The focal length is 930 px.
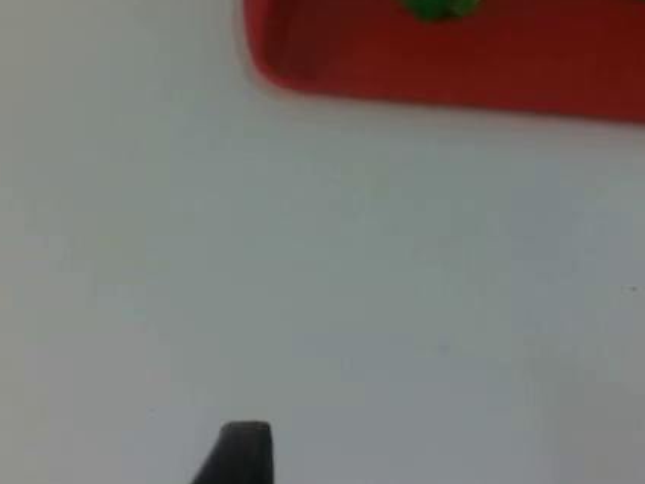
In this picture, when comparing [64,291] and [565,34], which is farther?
[565,34]

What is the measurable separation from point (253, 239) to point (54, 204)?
0.118 m

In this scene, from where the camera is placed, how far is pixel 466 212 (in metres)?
0.520

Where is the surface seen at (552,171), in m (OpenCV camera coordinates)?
(0.132, -0.040, 0.537)

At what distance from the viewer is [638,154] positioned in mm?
545

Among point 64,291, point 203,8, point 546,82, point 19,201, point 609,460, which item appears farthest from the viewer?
point 203,8

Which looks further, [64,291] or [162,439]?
[64,291]

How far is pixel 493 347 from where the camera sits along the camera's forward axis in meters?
0.465

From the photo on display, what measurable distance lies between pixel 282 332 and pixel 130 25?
27.2cm

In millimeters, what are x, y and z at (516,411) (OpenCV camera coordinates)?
(91, 80, 443)

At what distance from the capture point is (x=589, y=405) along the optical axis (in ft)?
1.460

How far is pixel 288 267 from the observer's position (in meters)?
0.498

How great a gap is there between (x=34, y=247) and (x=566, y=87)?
32.8 cm

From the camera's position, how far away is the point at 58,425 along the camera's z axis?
0.444m

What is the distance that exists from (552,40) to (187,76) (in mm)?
235

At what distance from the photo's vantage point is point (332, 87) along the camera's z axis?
0.574 metres

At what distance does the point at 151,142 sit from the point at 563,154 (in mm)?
243

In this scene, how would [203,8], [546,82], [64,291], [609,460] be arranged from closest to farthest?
[609,460] < [64,291] < [546,82] < [203,8]

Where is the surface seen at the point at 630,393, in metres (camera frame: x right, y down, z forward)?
(0.145, 0.071, 0.449)

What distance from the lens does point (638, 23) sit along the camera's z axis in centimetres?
60.9

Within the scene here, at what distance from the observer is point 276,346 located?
0.468m

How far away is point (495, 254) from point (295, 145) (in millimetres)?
137
